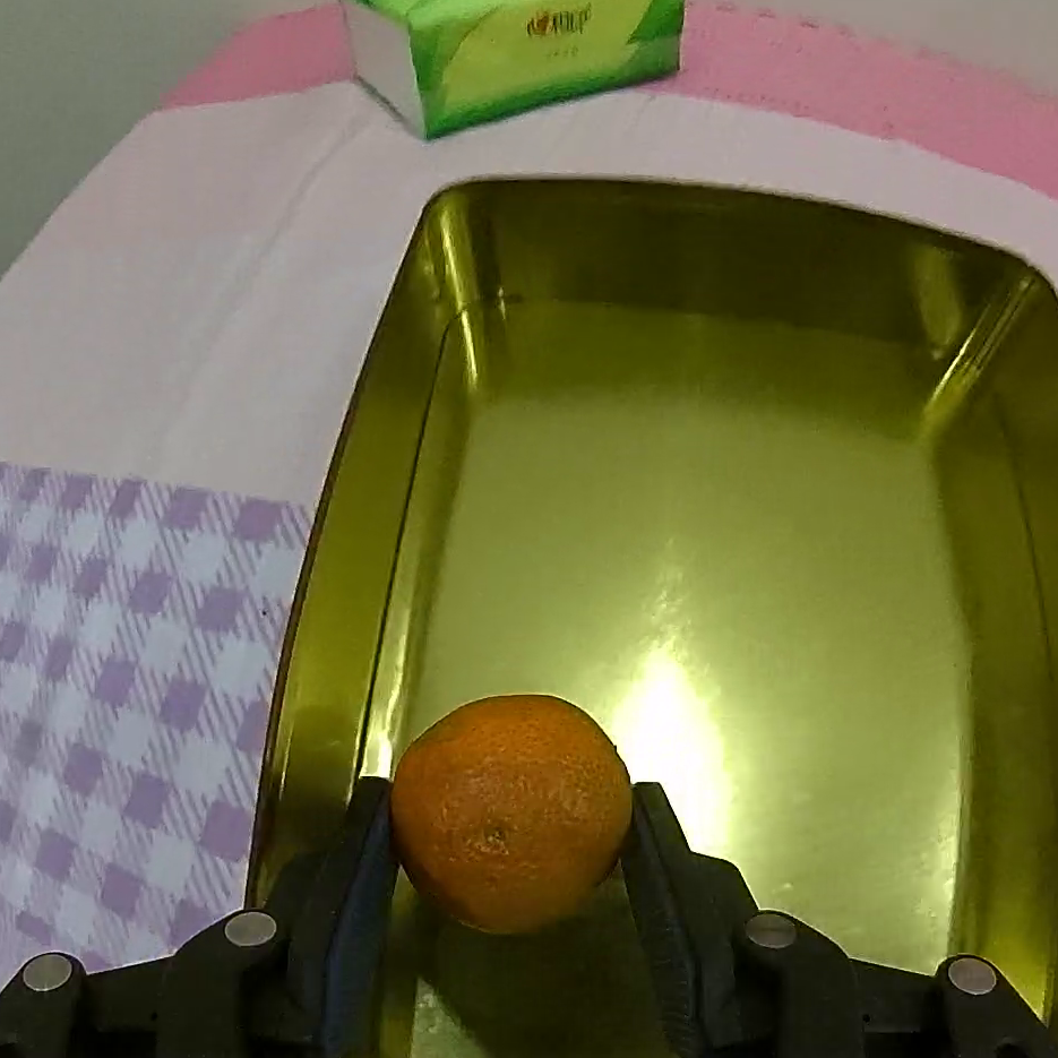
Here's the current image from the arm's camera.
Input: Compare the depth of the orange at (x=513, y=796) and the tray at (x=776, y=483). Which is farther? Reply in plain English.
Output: It's the tray.
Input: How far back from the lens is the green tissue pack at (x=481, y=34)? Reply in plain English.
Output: I'd estimate 0.204 metres.
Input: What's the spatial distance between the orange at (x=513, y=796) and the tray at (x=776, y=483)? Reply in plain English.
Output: Looks like 0.112 metres.
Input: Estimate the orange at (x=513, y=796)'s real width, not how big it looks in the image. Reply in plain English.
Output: About 0.040 metres, judging by the image.
